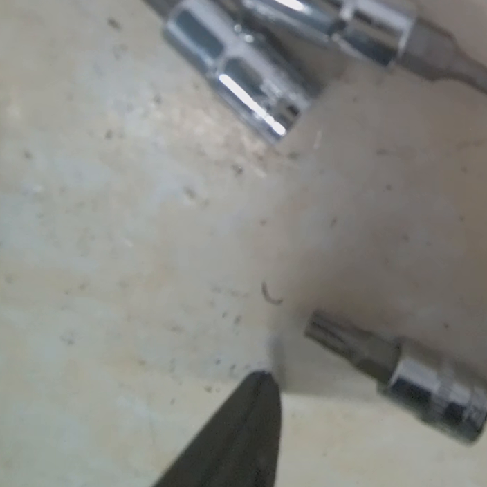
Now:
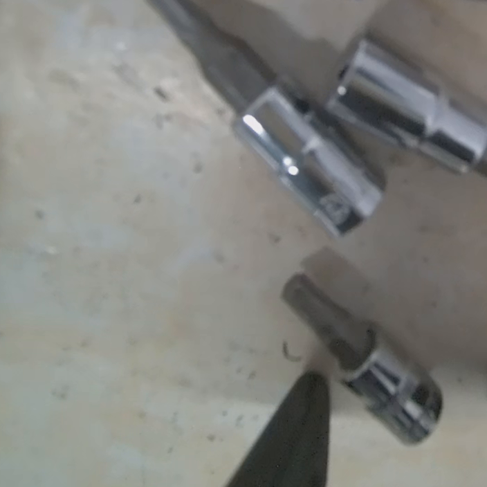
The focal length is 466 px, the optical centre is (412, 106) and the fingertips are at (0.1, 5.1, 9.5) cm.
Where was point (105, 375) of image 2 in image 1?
[104, 320]
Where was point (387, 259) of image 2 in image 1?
[350, 188]
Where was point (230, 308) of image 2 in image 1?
[207, 247]
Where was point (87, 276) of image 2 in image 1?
[75, 216]
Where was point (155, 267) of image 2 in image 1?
[134, 205]
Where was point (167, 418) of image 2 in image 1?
[165, 367]
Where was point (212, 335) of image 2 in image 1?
[194, 277]
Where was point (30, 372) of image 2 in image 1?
[39, 317]
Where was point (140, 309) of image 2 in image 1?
[126, 250]
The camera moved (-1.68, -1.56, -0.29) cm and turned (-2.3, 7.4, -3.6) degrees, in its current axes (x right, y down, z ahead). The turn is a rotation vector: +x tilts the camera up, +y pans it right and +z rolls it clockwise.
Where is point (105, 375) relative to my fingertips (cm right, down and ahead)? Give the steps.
Match in image 1: (104, 320)
Lens distortion: small
Without the rotation = (104, 320) rotated by (2.3, -7.4, 3.6) degrees = (2, 295)
Disparity in x = 2 − 105 = -103 px
Pixels from centre = 2 − 412 = -410 px
Depth = (focal length × move right − pixels from centre × move ahead) / disparity = (466 × (-1.68) − (-410) × (-0.29)) / (-103) = (-782.88 − 118.9) / (-103) = -901.78 / (-103) = 8.8 cm
Right of the camera ≈ -5.8 cm
Down from the camera ≈ 4.7 cm
Offset = (right, down, depth) − fingertips = (-5.8, 4.7, 8.8) − (0.1, 5.1, 9.5) = (-5.9, -0.4, -0.7) cm
If I closed now, would that point be between the fingertips? no
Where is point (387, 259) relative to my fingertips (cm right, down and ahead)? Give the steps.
Match in image 1: (350, 188)
Lens distortion: small
Without the rotation = (350, 188) rotated by (2.3, -7.4, 3.6) degrees = (283, 165)
Disparity in x = 283 − 387 = -104 px
Pixels from centre = 283 − 412 = -129 px
Depth = (focal length × move right − pixels from centre × move ahead) / disparity = (466 × (-1.68) − (-129) × (-0.29)) / (-104) = (-782.88 − 37.41) / (-104) = -820.29 / (-104) = 7.9 cm
Right of the camera ≈ -0.4 cm
Down from the camera ≈ 2.4 cm
Offset = (right, down, depth) − fingertips = (-0.4, 2.4, 7.9) − (0.1, 5.1, 9.5) = (-0.5, -2.7, -1.6) cm
If I closed now, would that point be between the fingertips? no
